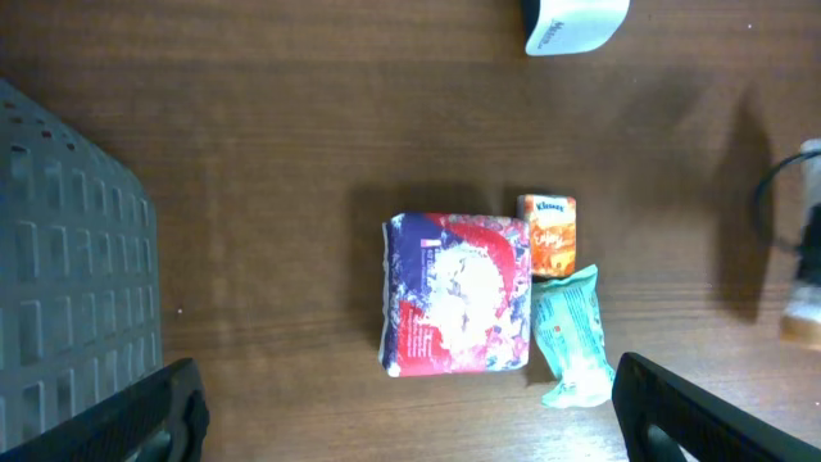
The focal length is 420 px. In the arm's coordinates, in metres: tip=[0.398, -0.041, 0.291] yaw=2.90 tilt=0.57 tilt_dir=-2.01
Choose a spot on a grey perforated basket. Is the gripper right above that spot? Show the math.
Grey perforated basket: at (81, 345)
Spot straight below the gripper: (370, 300)
Offset right in the image ≈ -0.166 m
Offset up in the image ≈ -0.018 m
Image right, in the arm's axes = (cos(yaw), sin(yaw)) = (cos(2.90), sin(2.90)) = (-0.971, 0.239)
Image up, in the arm's axes = (-sin(yaw), cos(yaw)) = (-0.239, -0.971)
Move = offset right × image right + offset up × image up = -0.166 × (-0.971, 0.239) + (-0.018) × (-0.239, -0.971) = (0.165, -0.022) m
Target = tip + move = (0.398, -0.041) + (0.165, -0.022) = (0.563, -0.063) m
Length of the move = √(0.165² + (-0.022)²) = 0.166 m
Lined up (within 0.02 m)? 0.166 ≥ 0.02, so no
